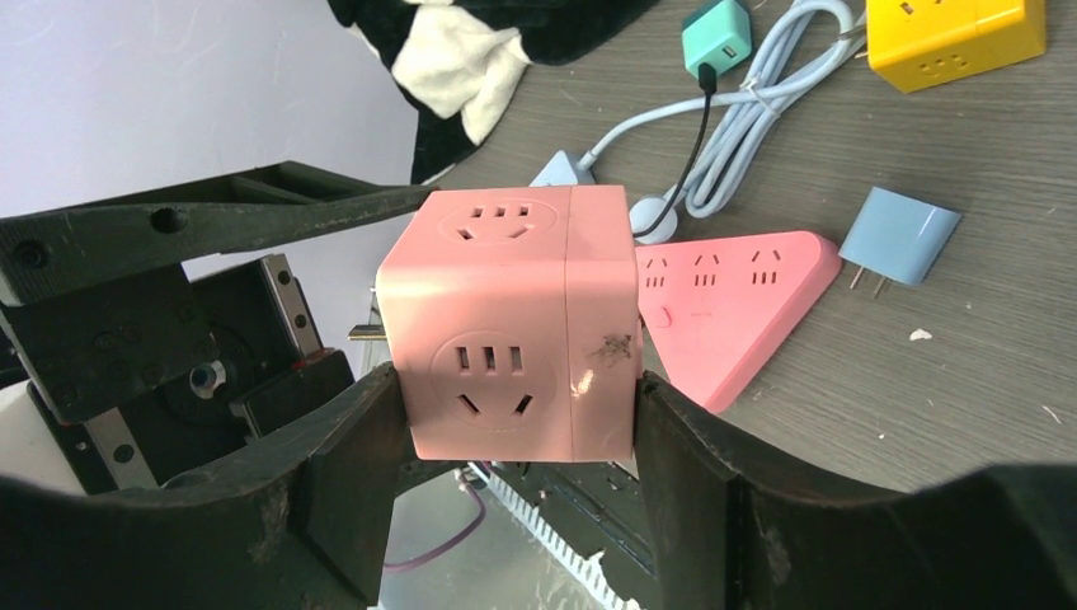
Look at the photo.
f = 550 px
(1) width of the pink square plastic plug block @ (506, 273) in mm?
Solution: For the pink square plastic plug block @ (506, 273), the width is 57 mm.
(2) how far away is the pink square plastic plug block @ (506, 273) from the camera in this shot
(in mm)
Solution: The scene depth at the pink square plastic plug block @ (506, 273) is 121 mm.
